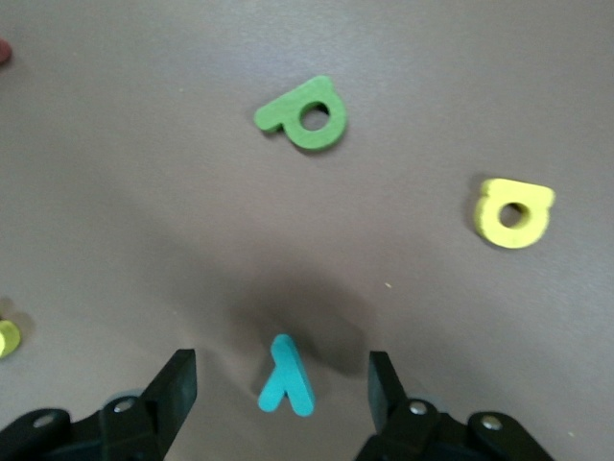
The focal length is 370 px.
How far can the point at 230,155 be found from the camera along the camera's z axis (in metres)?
0.152

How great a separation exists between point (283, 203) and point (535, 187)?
96mm

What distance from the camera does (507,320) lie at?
15.2 centimetres

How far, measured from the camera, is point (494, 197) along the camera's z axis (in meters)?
0.139

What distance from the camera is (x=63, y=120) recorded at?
0.508 feet

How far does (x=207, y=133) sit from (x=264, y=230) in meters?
0.046

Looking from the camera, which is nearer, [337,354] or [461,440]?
[461,440]

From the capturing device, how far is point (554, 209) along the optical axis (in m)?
0.145

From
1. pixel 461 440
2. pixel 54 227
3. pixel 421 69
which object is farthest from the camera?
pixel 54 227

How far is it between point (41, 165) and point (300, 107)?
115mm

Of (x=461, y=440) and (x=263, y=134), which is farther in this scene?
(x=263, y=134)

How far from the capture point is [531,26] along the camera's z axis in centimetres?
13.7

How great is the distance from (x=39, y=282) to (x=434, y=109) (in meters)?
0.186

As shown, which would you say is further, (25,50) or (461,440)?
(25,50)

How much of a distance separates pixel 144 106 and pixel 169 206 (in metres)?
0.042

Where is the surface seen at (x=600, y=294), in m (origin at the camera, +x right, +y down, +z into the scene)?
(0.117, 0.025, 0.148)

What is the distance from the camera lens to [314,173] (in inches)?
5.91

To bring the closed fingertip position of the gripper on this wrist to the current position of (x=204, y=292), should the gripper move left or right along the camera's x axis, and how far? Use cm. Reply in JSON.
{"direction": "left", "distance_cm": 3.4}

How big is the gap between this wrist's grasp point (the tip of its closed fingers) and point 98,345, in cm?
8.6

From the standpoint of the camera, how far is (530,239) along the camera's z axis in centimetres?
14.0

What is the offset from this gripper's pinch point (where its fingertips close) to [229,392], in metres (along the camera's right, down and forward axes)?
(-0.025, 0.012, 0.002)

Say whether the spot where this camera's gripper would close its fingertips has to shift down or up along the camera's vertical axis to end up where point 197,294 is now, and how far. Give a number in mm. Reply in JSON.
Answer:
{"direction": "up", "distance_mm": 33}

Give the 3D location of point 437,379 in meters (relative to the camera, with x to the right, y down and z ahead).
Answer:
(0.055, 0.063, 0.158)

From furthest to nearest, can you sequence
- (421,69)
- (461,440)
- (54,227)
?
(54,227) → (421,69) → (461,440)

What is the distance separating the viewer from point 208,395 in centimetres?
16.7

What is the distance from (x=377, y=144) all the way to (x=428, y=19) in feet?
0.163

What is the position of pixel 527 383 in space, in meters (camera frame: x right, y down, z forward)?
(0.092, 0.064, 0.155)
